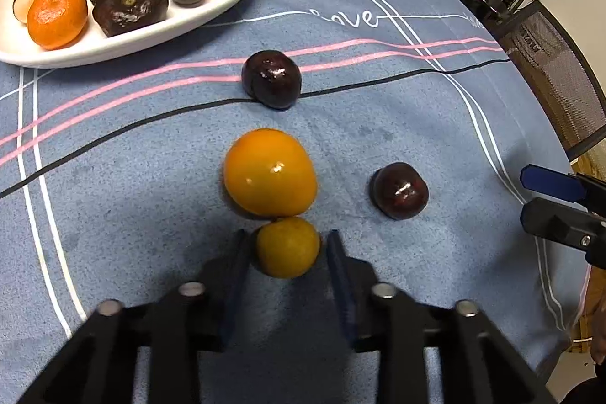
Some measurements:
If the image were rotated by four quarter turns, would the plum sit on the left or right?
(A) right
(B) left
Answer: A
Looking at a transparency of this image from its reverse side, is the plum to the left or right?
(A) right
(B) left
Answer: B
